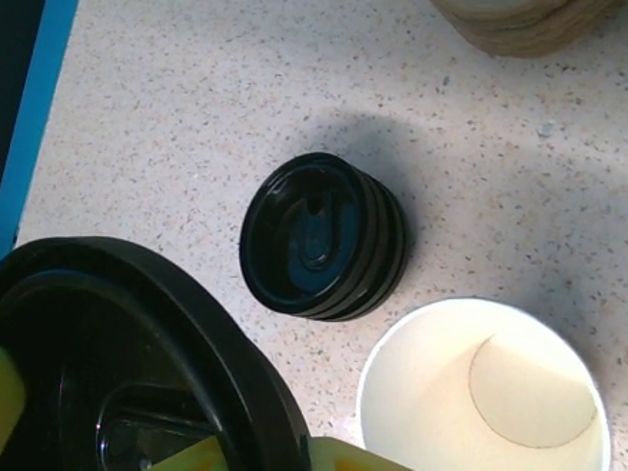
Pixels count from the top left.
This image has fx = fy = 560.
Query: depth from camera for the point at column 296, row 15
Result: ~39.3 cm.
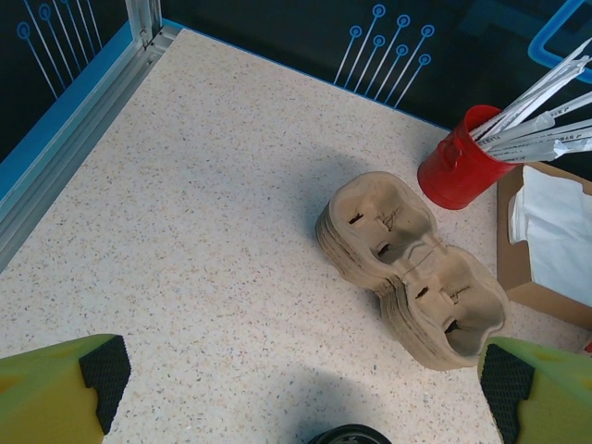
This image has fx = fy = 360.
Query: depth from camera for the point at column 101, row 355
Result: ~8.3 cm.
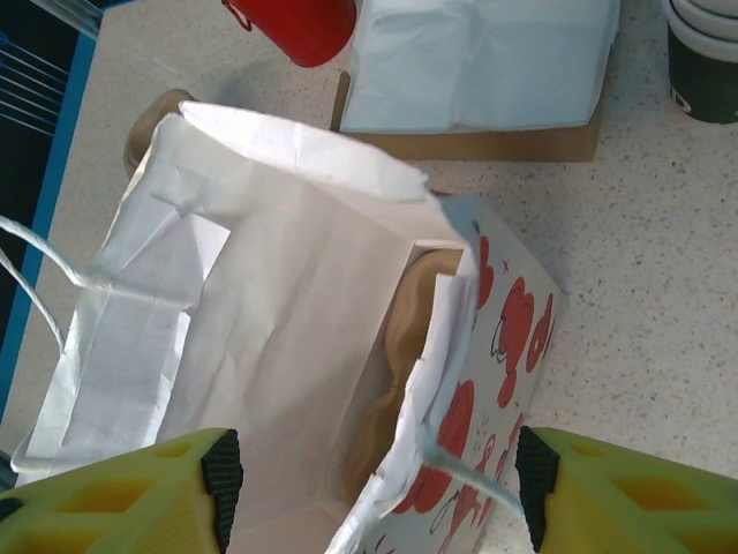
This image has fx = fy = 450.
Query: depth from camera for the point at column 299, row 353
Result: ~27.0 cm.
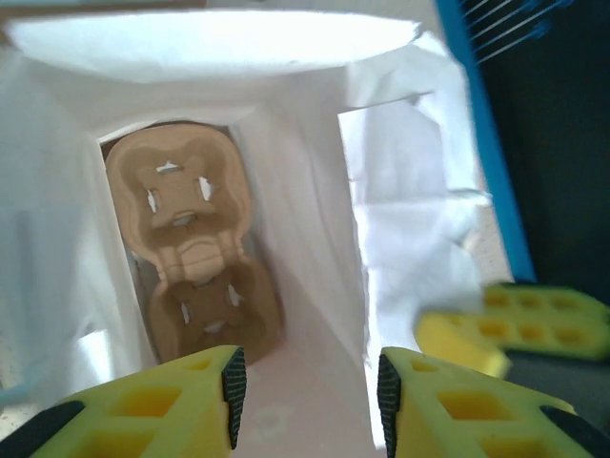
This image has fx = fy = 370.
Query: depth from camera for the point at column 63, row 413
Result: ~6.0 cm.
